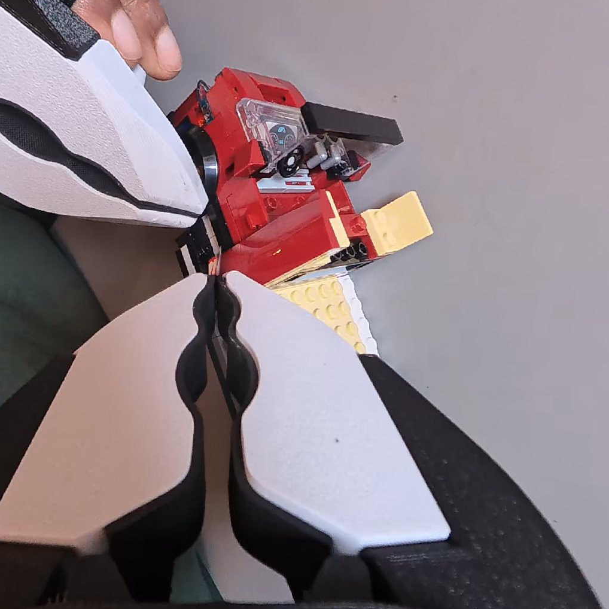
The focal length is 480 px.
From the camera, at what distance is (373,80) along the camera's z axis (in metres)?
0.18

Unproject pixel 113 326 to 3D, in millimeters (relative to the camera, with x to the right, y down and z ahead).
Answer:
(-42, 5, 97)

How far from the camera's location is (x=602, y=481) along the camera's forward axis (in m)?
0.16

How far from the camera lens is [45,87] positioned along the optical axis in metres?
0.11

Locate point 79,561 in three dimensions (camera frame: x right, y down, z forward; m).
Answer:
(-0.029, 0.033, 0.057)

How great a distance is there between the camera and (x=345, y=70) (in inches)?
7.15

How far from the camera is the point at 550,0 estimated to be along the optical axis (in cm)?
14.5

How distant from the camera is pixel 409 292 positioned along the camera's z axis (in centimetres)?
18.3

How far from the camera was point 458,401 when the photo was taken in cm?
18.1

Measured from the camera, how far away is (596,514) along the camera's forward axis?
0.534ft

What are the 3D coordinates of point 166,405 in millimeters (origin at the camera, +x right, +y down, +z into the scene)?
(-25, 18, 80)

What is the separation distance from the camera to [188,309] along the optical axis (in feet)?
0.35
